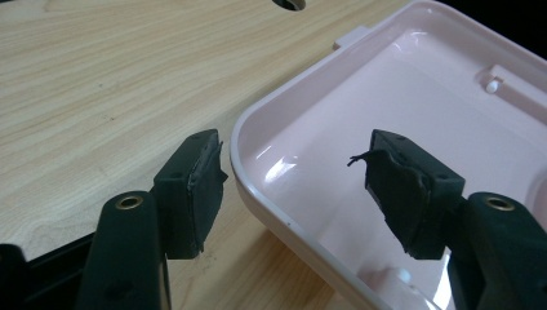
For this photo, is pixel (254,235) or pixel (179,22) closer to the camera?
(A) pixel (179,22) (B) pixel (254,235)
(B) pixel (254,235)
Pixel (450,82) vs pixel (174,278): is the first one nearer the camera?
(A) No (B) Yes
(A) No
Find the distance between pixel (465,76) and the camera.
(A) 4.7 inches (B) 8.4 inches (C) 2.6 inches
(B) 8.4 inches
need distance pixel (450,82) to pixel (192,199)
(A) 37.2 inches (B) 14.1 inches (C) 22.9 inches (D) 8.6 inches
(D) 8.6 inches
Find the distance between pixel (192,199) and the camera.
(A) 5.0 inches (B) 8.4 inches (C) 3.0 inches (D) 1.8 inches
(C) 3.0 inches
